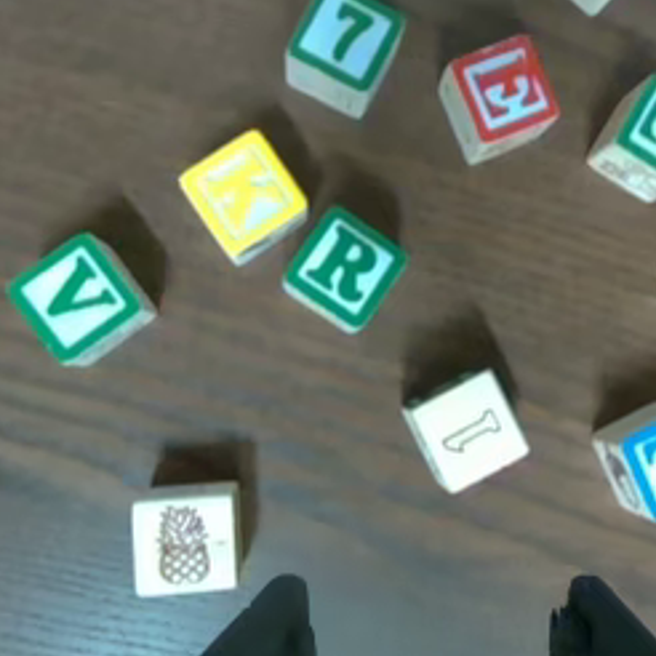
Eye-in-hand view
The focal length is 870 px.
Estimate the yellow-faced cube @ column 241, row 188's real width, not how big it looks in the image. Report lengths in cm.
3.0 centimetres
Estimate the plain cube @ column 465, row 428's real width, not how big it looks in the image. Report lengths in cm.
3.1 centimetres
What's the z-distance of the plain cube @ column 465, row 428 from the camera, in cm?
27.9 centimetres
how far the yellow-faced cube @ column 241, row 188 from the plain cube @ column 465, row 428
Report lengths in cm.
10.4 centimetres
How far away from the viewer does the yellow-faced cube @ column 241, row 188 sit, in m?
0.272 metres
